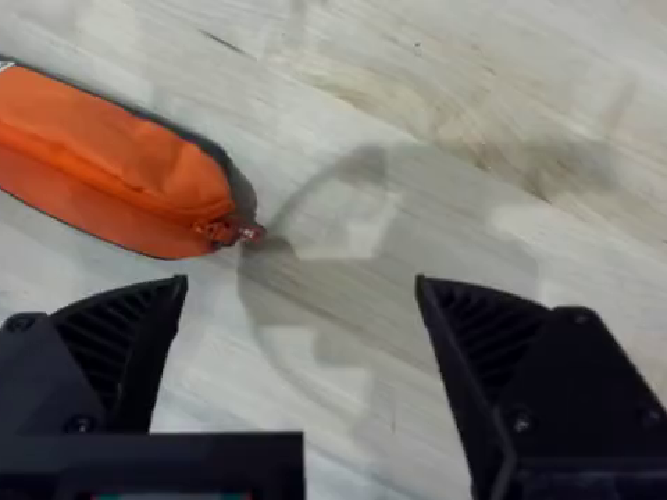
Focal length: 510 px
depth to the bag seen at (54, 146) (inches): 10
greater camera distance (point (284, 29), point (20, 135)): point (284, 29)
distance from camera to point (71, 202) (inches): 11
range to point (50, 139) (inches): 10
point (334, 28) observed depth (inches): 13
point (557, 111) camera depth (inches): 13
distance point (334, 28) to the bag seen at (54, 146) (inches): 7
